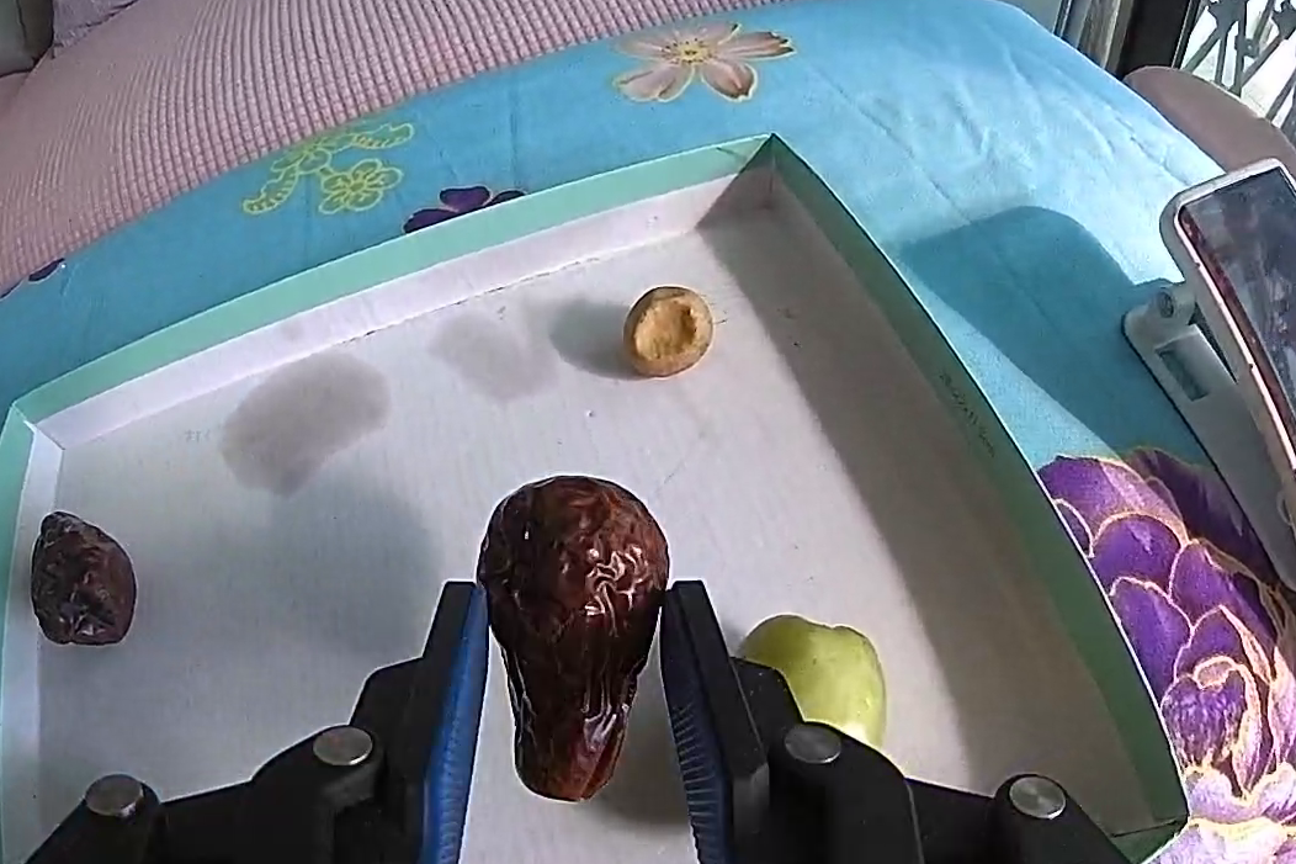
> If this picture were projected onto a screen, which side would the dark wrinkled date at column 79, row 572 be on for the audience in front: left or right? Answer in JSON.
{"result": "left"}
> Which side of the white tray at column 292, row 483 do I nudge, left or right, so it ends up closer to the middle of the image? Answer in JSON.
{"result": "left"}
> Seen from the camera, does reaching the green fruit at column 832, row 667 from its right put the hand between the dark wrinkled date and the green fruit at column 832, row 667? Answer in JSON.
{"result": "no"}
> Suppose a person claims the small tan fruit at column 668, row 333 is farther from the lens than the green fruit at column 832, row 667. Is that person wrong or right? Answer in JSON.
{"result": "right"}
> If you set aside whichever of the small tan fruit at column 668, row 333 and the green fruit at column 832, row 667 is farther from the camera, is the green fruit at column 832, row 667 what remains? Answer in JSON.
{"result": "yes"}
